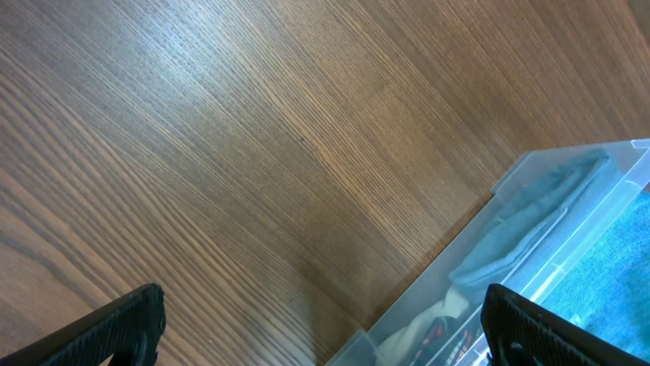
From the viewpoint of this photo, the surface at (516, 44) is 35 cm away.
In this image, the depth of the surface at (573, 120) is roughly 38 cm.
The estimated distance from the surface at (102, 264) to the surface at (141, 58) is 18 cm.
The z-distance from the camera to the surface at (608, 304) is 30 cm.
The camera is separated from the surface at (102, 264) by 28 cm.
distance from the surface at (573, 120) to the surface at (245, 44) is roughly 37 cm
